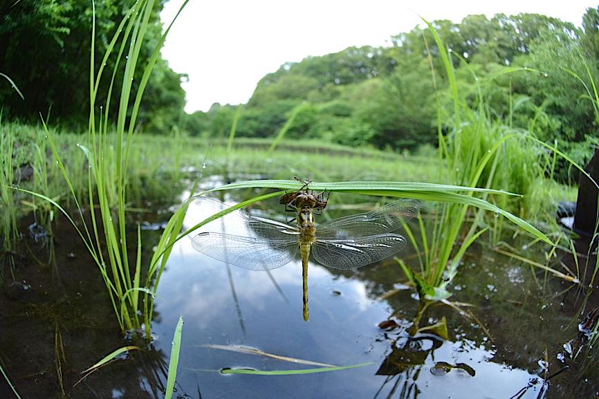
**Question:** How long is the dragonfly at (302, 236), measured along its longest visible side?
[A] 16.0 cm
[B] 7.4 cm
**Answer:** B

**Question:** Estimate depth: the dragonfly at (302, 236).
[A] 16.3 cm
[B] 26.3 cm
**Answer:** A

